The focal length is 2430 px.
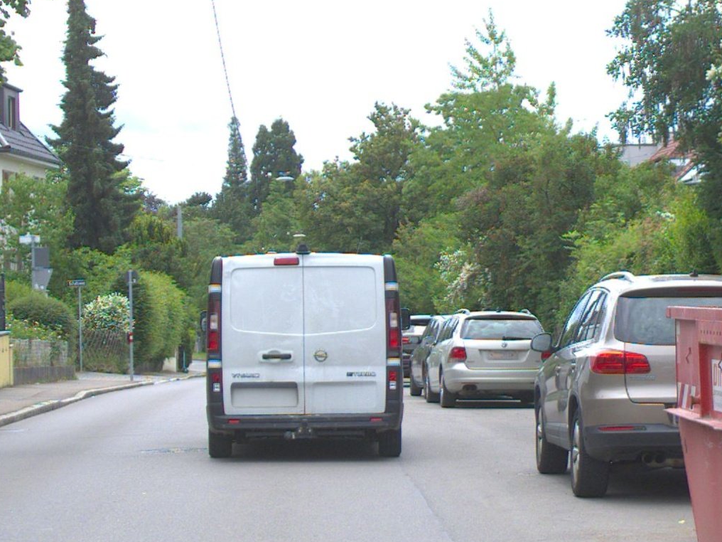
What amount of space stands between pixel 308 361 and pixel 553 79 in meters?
56.1

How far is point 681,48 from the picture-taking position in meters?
31.6

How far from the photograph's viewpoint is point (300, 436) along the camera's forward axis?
21.9 meters

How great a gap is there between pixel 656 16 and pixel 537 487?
43.7 feet

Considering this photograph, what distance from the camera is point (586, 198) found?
5694cm

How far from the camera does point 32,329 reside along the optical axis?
53910 millimetres

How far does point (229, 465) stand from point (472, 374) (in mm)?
14115

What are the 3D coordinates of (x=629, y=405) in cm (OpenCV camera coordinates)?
(193, 96, 1748)

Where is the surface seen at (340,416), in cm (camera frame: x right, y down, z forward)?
(-19, 130, 2195)

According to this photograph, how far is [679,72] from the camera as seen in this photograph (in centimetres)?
3170

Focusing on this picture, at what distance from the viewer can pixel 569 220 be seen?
184ft

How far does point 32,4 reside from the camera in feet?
91.7

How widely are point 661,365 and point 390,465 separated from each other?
529 cm

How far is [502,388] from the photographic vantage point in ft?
119

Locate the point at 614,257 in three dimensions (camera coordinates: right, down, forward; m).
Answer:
(4.92, -0.25, 47.35)

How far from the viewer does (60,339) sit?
59.3 metres
